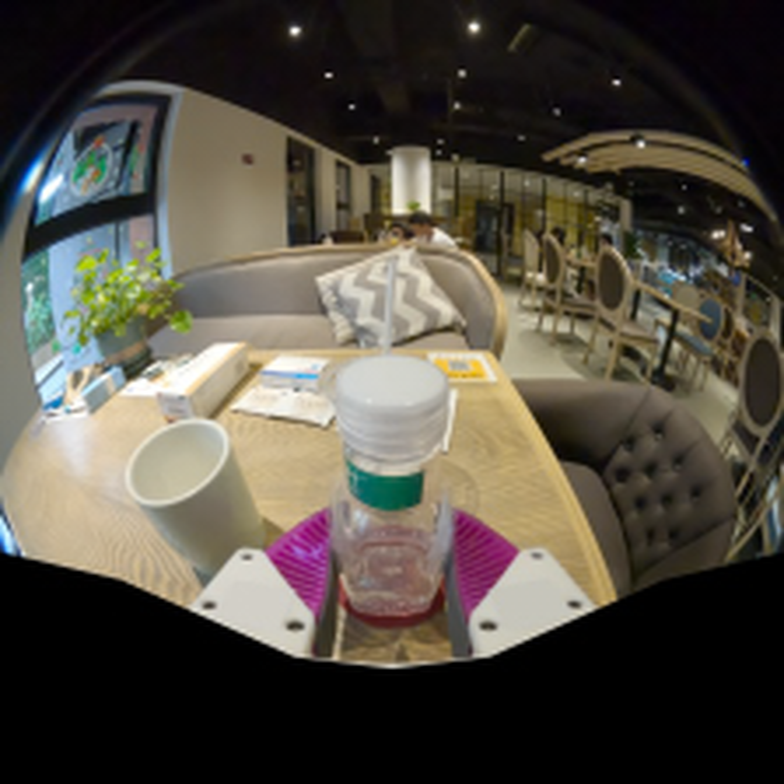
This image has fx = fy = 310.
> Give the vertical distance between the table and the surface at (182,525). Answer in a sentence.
The surface at (182,525) is 77 mm above the table.
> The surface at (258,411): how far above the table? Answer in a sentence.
The surface at (258,411) is 0 mm above the table.
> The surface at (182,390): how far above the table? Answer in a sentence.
Relative to the table, the height of the surface at (182,390) is 50 mm.
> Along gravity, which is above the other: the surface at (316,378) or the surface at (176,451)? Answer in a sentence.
The one that's higher is the surface at (176,451).
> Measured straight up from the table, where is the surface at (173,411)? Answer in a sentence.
The surface at (173,411) is 20 mm above the table.
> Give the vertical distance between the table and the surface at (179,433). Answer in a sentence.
Measured up from the table, the surface at (179,433) is at 90 mm.
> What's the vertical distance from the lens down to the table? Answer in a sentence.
The camera is 217 mm above the table.
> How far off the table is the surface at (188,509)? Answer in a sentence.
The surface at (188,509) is 89 mm above the table.
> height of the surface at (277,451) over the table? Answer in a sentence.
The surface at (277,451) is 0 mm above the table.
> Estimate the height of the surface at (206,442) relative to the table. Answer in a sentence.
Relative to the table, the height of the surface at (206,442) is 81 mm.
